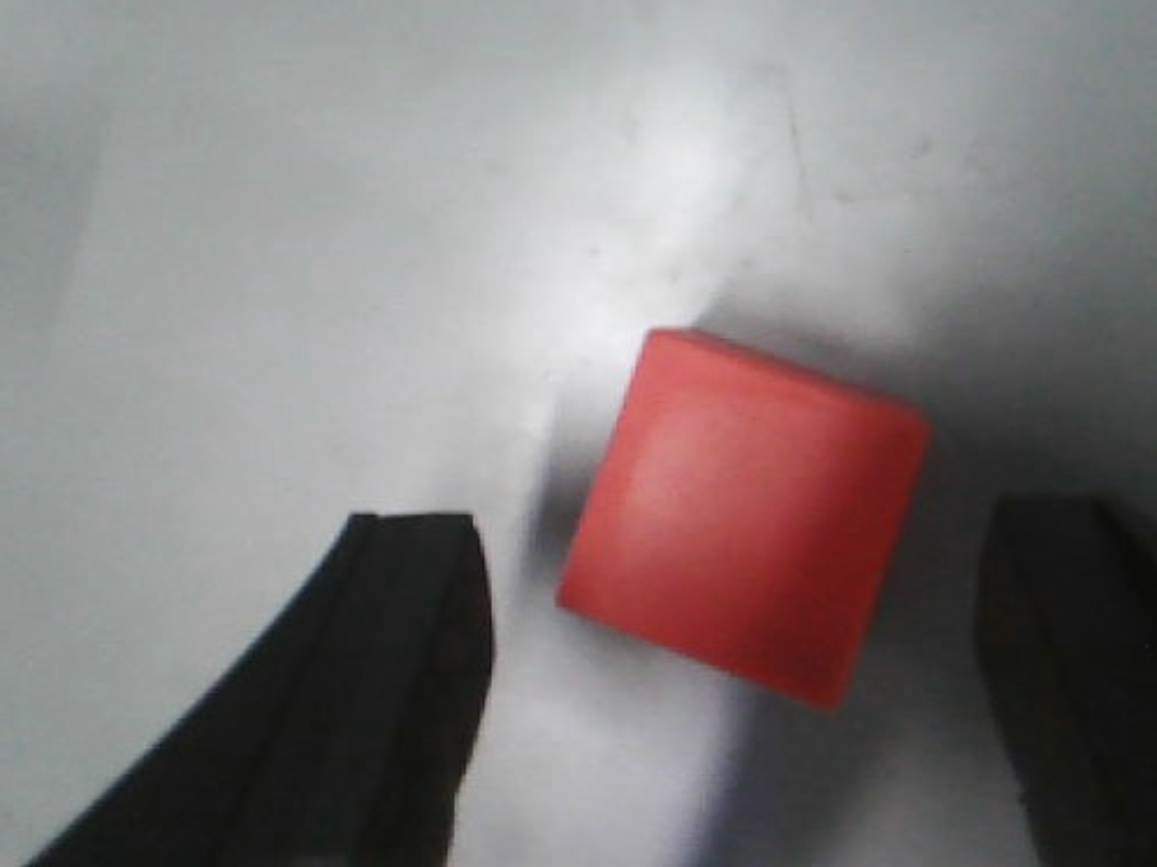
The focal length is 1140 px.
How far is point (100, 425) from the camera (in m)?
0.193
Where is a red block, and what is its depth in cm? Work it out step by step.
Pixel: (747, 506)
Endpoints: (694, 658), (795, 366)
Size in the image = sqrt((795 - 694)**2 + (658 - 366)**2) = 309 px
Actual size ~ 3.5 cm
Depth = focal length * actual size / size in the image = 1140 * 3.5 / 309 = 12.9 cm
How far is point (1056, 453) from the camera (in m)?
0.162
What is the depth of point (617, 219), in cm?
17.4
